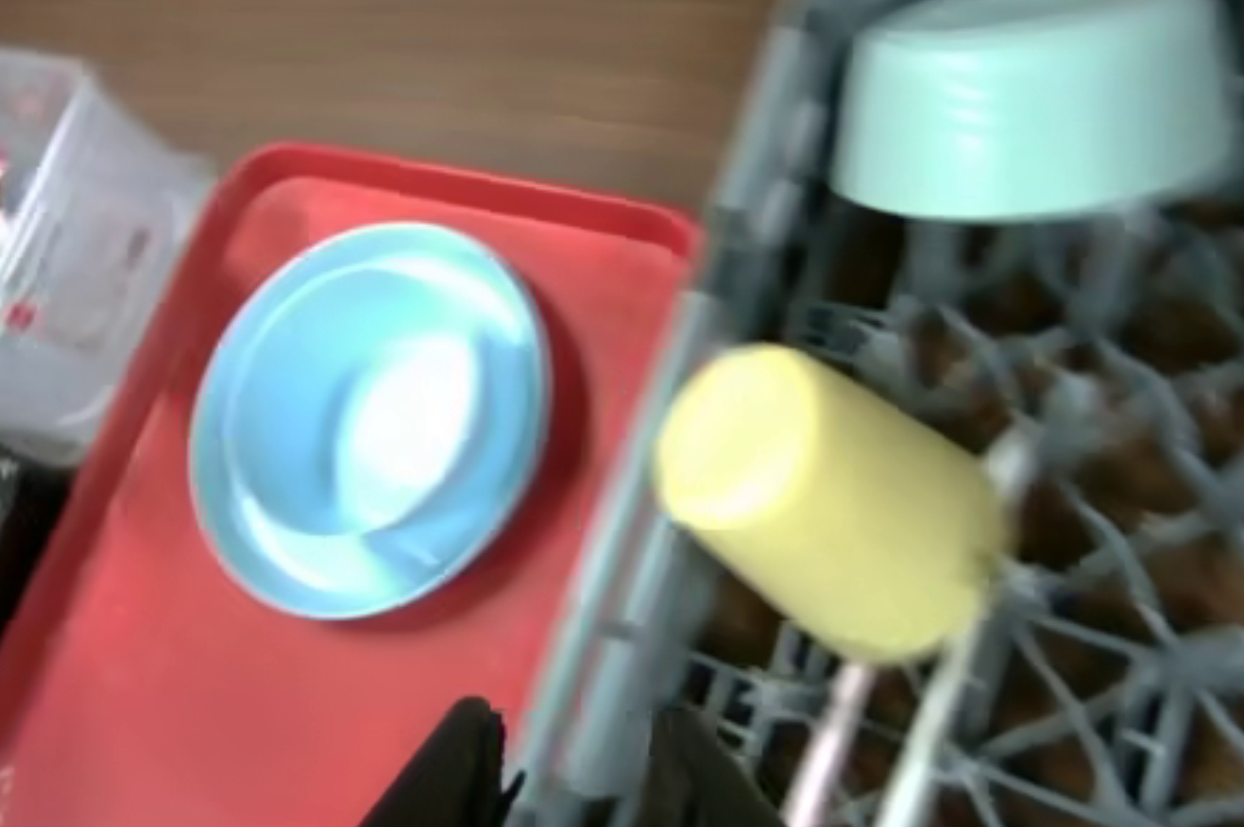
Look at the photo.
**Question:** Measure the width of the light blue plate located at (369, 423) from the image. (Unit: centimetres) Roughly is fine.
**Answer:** My estimate is 19 centimetres.

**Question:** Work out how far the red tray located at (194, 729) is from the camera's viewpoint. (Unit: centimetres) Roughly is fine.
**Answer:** Roughly 42 centimetres.

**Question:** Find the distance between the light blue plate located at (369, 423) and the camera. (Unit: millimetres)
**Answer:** The camera is 429 millimetres from the light blue plate located at (369, 423).

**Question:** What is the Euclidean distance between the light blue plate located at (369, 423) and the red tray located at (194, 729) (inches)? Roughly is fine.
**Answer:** Roughly 6 inches in a straight line.

